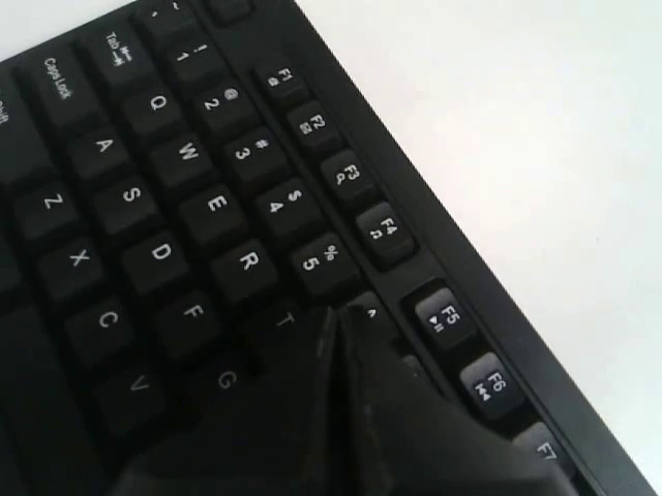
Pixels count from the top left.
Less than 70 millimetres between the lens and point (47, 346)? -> nope
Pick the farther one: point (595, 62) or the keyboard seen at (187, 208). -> point (595, 62)
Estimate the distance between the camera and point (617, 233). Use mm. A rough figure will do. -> roughly 161 millimetres
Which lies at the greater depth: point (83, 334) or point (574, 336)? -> point (574, 336)
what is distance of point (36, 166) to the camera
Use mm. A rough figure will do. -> roughly 145 millimetres
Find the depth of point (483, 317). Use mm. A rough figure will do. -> roughly 134 millimetres
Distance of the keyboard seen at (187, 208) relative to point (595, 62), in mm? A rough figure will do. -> roughly 148 millimetres
